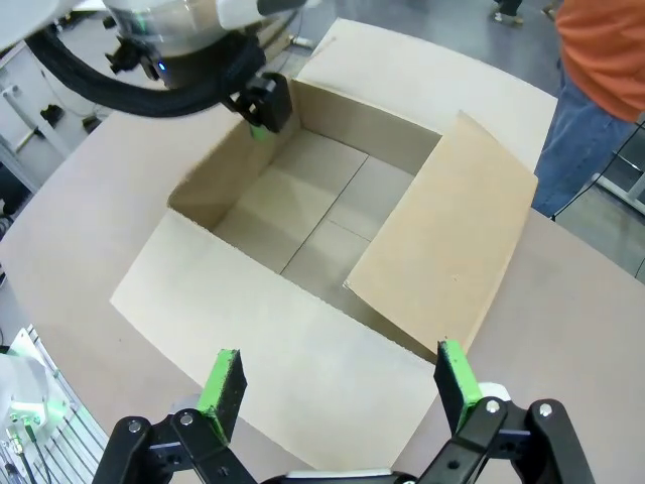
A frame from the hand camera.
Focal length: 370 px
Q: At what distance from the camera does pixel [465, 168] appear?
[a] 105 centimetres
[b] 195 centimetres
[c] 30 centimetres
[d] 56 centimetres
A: [c] 30 centimetres
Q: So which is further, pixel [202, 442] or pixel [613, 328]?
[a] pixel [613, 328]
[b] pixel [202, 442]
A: [a] pixel [613, 328]
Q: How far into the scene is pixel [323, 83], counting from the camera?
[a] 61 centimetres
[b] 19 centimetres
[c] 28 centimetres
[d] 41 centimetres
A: [d] 41 centimetres
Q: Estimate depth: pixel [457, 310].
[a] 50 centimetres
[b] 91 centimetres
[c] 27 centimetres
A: [c] 27 centimetres
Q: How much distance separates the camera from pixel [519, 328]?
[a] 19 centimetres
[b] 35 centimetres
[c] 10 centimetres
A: [b] 35 centimetres
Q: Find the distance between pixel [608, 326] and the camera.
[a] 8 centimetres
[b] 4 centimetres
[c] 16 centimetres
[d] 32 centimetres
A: [d] 32 centimetres
